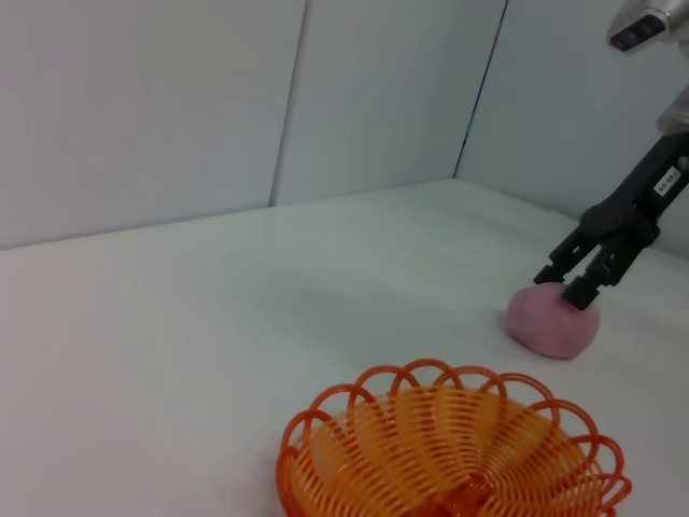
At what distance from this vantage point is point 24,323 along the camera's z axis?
14.96 inches

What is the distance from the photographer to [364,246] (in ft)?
2.000

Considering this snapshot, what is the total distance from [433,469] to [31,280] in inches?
11.03

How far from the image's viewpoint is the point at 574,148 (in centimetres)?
83.8

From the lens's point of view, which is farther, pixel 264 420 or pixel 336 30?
pixel 336 30

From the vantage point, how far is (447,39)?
0.767 metres

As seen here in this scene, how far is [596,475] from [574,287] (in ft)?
0.584

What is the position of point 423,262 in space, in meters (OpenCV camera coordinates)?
(0.080, 0.000, 0.603)

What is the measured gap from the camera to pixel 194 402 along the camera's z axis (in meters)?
0.346

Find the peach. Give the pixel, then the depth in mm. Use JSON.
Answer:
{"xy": [551, 324], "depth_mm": 462}

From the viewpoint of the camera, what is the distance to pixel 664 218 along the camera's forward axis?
800 millimetres

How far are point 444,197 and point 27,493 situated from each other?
642mm

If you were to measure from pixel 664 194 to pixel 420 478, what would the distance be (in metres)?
0.276

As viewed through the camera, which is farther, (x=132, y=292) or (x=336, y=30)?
(x=336, y=30)

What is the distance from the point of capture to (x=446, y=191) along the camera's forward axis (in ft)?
2.840

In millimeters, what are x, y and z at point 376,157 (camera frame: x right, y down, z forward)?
(45, -120, 758)

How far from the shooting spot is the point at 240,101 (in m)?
0.566

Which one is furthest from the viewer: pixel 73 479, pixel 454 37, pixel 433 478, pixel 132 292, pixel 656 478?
pixel 454 37
